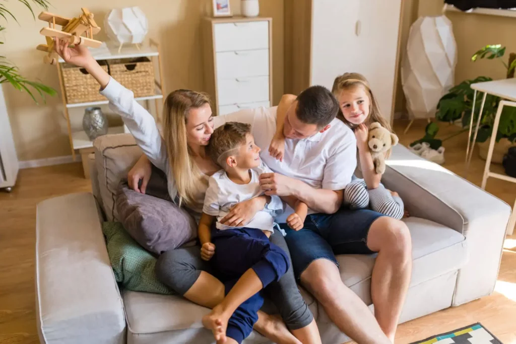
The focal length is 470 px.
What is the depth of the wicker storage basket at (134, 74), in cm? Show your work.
Opposite edges: (109, 72), (154, 72)
Physical size ≈ 29.3 cm
Size in pixels = 154 − 109 = 45 px
Depth = focal length × physical size ÷ size in pixels = 470 × 29.3 ÷ 45 = 306.0 cm
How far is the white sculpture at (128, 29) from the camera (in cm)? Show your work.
Opposite edges: (104, 26), (148, 26)
Physical size ≈ 28.0 cm
Size in pixels = 148 − 104 = 44 px
Depth = focal length × physical size ÷ size in pixels = 470 × 28.0 ÷ 44 = 299.1 cm
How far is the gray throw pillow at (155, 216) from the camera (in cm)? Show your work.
Opposite edges: (125, 178), (175, 248)
Physical size ≈ 28.6 cm
Size in pixels = √((175 − 125)² + (248 − 178)²) = 86 px
Depth = focal length × physical size ÷ size in pixels = 470 × 28.6 ÷ 86 = 156.3 cm
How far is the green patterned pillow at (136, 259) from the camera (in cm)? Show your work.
Opposite edges: (103, 222), (172, 293)
Physical size ≈ 31.4 cm
Size in pixels = √((172 − 103)² + (293 − 222)²) = 99 px
Depth = focal length × physical size ÷ size in pixels = 470 × 31.4 ÷ 99 = 149.1 cm
